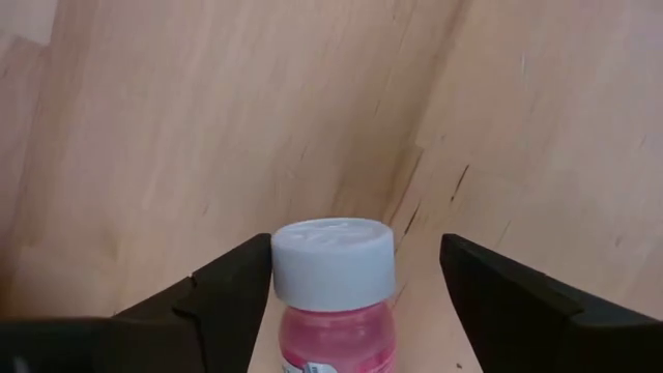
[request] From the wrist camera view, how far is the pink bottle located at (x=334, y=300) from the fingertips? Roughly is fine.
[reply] 0.03 metres.
